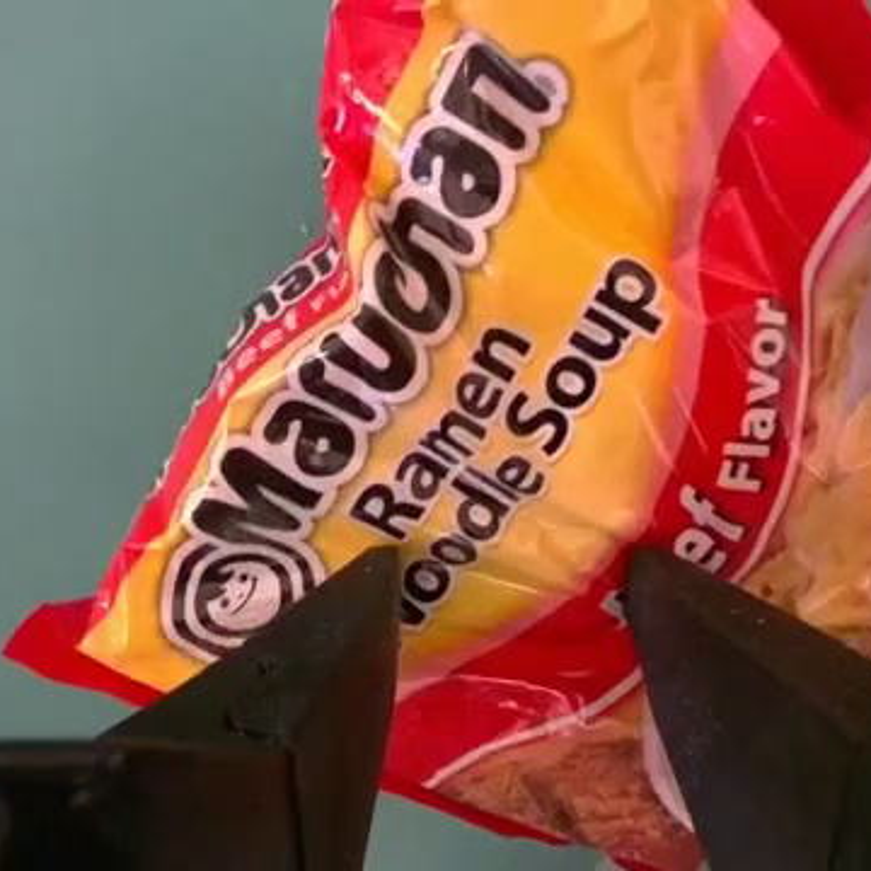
Gripper needs to go left or right to reach the yellow Maruchan noodle packet at <673, 318>? Right.
camera image wise should i go up or down to be aiming at the yellow Maruchan noodle packet at <673, 318> Up.
